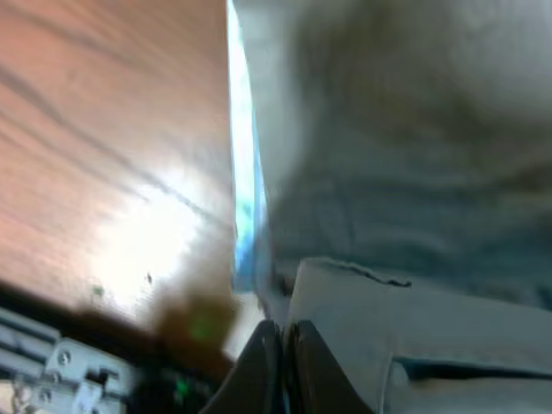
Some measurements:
Tell me if point (349, 220) is beyond 40 cm from the camera.
Answer:
No.
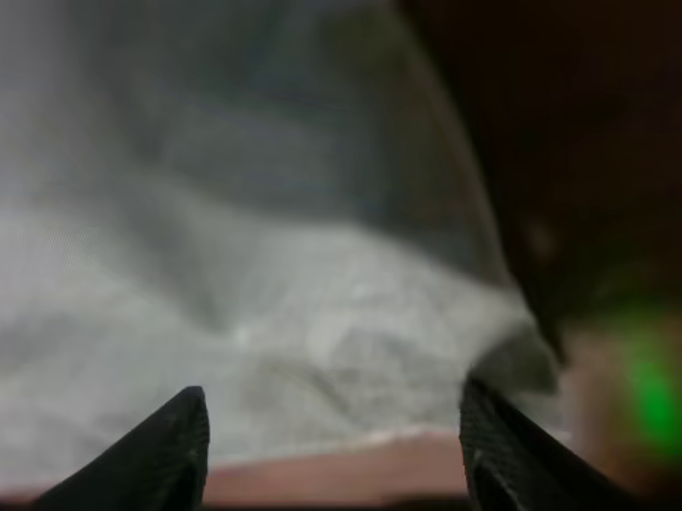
Tell me if point (560, 416) is beyond 20 cm from the camera.
Answer:
No.
